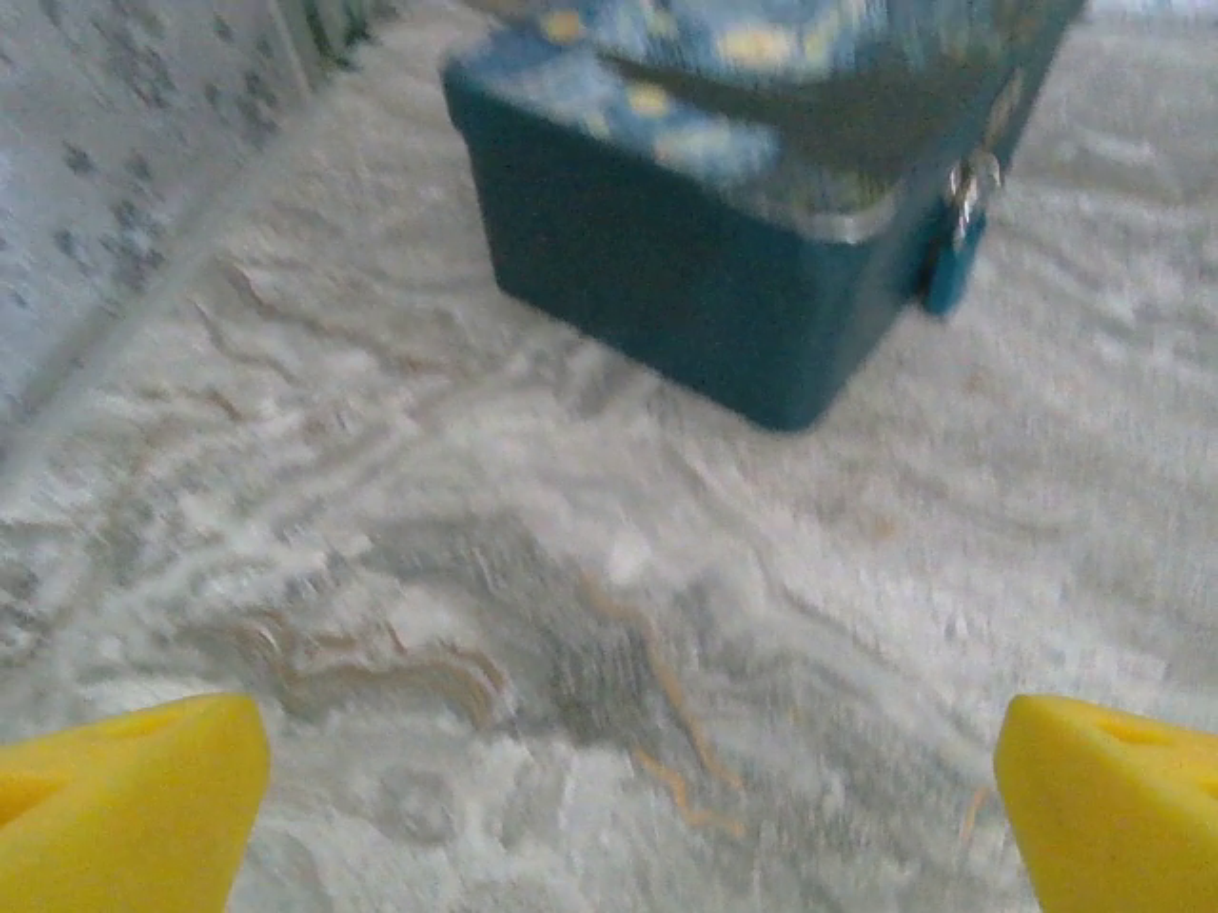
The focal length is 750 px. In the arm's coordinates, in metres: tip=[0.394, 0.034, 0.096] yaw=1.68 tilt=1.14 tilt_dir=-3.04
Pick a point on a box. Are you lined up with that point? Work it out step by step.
Box: pixel (687, 265)
Where the gripper would land if it went straight down: (617, 859)
Gap right in the picture ≈ 0.018 m
Gap up in the picture ≈ 0.122 m
Picture right, in the arm's axes = (cos(yaw), sin(yaw)) = (cos(1.68), sin(1.68)) = (-0.109, 0.994)
Picture up, in the arm's axes = (-sin(yaw), cos(yaw)) = (-0.994, -0.109)
Move = gap right × picture right + gap up × picture up = 0.018 × (-0.109, 0.994) + 0.122 × (-0.994, -0.109) = (-0.123, 0.005) m
New position = tip + move = (0.394, 0.034) + (-0.123, 0.005) = (0.271, 0.039) m
Length of the move = √((-0.123)² + 0.005²) = 0.123 m
Lined up (within 0.02 m)? 0.123 ≥ 0.02, so no
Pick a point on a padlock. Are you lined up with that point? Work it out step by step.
Padlock: pixel (948, 272)
Where the gripper would land if it went straight down: (617, 859)
Gap right in the picture ≈ 0.101 m
Gap up in the picture ≈ 0.152 m
Picture right, in the arm's axes = (cos(yaw), sin(yaw)) = (cos(1.68), sin(1.68)) = (-0.109, 0.994)
Picture up, in the arm's axes = (-sin(yaw), cos(yaw)) = (-0.994, -0.109)
Move = gap right × picture right + gap up × picture up = 0.101 × (-0.109, 0.994) + 0.152 × (-0.994, -0.109) = (-0.162, 0.084) m
New position = tip + move = (0.394, 0.034) + (-0.162, 0.084) = (0.232, 0.118) m
Length of the move = √((-0.162)² + 0.084²) = 0.182 m
Lined up (within 0.02 m)? 0.182 ≥ 0.02, so no
